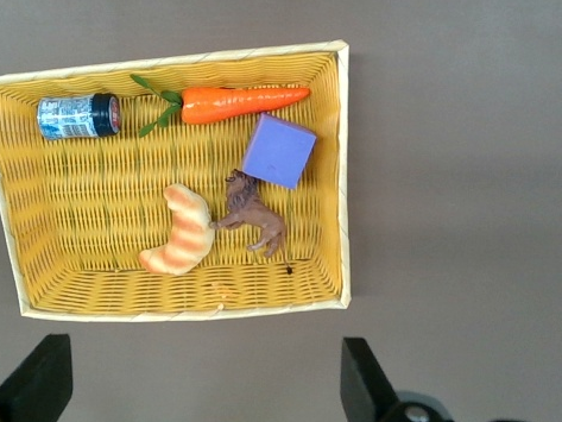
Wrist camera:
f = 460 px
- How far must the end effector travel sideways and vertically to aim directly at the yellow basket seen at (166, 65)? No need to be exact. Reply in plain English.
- Approximately 6 cm to the left and 14 cm up.
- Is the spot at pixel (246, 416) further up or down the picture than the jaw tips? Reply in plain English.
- The spot at pixel (246, 416) is further down in the picture.
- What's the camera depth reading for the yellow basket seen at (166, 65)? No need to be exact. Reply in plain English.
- It's about 46 cm away.
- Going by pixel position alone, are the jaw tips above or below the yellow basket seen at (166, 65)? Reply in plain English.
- In the image, the jaw tips are below the yellow basket seen at (166, 65).
